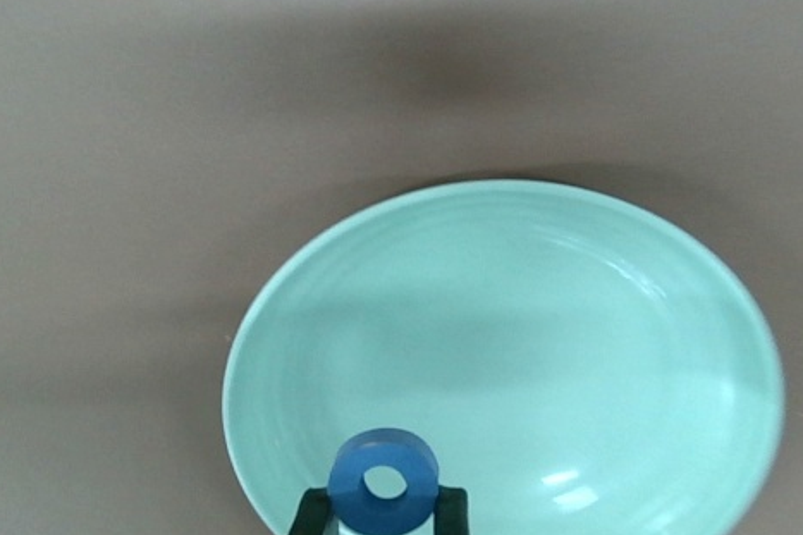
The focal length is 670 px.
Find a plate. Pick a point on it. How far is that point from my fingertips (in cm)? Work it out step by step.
Where the fingertips would meet: at (383, 526), depth ~ 16.4 cm
Plate: at (582, 365), depth ~ 25.0 cm
Ahead = object depth - fingertip depth = 25.0 - 16.4 = 8.6 cm
Right of the fingertips ~ 6.9 cm
Down from the fingertips ~ -2.8 cm
Distance = sqrt(ahead**2 + right**2 + down**2) = sqrt(8.6**2 + 6.9**2 + (-2.8)**2) = 11.4 cm
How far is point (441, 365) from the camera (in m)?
0.252
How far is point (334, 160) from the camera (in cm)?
22.2
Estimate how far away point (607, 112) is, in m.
0.212
